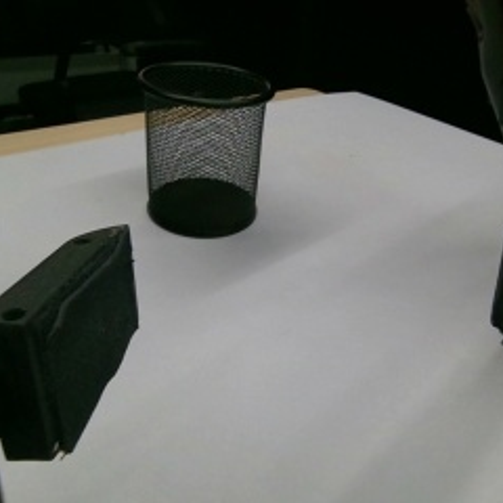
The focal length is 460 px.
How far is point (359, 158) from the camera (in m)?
0.482
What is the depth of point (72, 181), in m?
0.368
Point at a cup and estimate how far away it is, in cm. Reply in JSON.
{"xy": [195, 156], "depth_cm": 28.9}
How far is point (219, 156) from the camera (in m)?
0.292
